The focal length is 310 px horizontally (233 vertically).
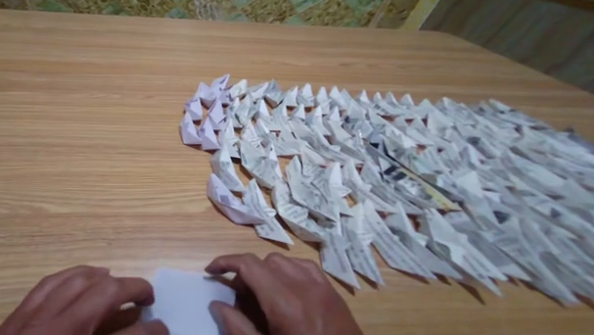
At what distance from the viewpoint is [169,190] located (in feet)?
1.072

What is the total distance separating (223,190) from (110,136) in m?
0.179

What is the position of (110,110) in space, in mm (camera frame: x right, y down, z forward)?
(-264, -103, 386)

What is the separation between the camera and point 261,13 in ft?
6.484

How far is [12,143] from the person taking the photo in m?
0.296

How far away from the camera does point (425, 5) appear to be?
7.612ft

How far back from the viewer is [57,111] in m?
0.354

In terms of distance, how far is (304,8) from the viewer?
2.085m

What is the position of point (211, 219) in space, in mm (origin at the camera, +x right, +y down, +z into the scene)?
(-88, 72, 322)

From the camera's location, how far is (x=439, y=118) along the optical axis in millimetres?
577

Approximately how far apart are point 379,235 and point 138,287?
0.784ft

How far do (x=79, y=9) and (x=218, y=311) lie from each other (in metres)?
2.327

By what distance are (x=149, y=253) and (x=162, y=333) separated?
9.0cm

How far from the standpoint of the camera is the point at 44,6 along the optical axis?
143.7 centimetres

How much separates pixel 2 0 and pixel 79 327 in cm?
264.4

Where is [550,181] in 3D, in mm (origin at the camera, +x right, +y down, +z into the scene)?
(291, 12, 505)

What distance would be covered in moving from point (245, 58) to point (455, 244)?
1.830ft

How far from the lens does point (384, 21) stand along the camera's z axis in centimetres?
237.7
